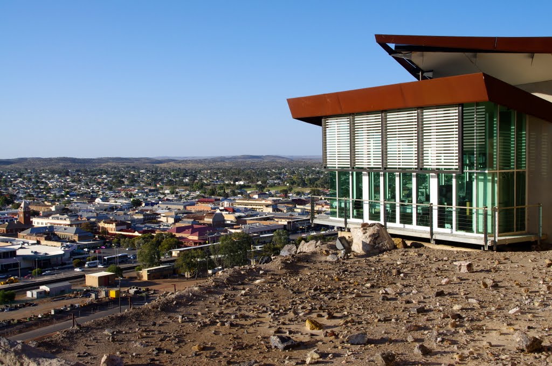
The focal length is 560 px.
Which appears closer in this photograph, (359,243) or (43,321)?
(359,243)

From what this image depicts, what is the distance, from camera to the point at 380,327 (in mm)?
6633

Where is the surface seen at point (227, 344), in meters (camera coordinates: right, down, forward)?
(-0.55, 1.84, 6.40)

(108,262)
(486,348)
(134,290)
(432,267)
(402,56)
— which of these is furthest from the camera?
(108,262)

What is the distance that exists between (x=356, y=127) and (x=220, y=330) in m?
7.17

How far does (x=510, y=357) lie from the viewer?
18.0ft

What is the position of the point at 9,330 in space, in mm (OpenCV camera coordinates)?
(-12731, 7042, 26906)

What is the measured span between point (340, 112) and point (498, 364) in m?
8.29

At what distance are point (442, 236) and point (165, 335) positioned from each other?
6.39m

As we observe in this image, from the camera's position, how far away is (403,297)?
7848mm

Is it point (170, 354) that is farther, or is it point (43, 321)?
point (43, 321)

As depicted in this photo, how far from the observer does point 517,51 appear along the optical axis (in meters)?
11.4

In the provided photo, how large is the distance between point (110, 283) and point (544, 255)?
3849cm

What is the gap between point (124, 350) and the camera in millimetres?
6328

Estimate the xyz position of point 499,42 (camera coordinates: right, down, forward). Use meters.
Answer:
(4.62, -2.91, 11.65)

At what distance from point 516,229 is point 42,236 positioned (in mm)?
69206

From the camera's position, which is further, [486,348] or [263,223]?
[263,223]

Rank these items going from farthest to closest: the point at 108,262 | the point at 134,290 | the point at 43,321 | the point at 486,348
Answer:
the point at 108,262 → the point at 134,290 → the point at 43,321 → the point at 486,348

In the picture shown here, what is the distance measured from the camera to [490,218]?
10.7 metres

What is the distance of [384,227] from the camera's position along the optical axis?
38.1 ft

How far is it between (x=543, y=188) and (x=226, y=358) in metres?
8.10

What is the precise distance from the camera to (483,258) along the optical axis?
9.87 meters

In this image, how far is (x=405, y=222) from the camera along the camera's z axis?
39.8 ft
